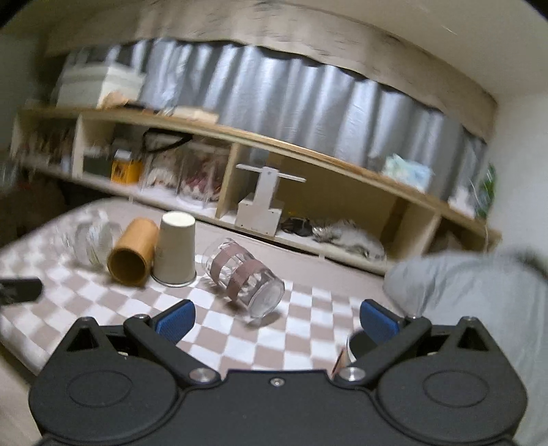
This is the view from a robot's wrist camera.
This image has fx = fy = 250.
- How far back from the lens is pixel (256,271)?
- 37.1cm.
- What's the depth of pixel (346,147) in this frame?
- 97.7cm.
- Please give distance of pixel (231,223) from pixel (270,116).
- 51.4cm.
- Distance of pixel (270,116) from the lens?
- 98.2cm.
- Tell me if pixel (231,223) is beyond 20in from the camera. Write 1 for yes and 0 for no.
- 1
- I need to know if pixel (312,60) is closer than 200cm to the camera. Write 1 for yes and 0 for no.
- 1
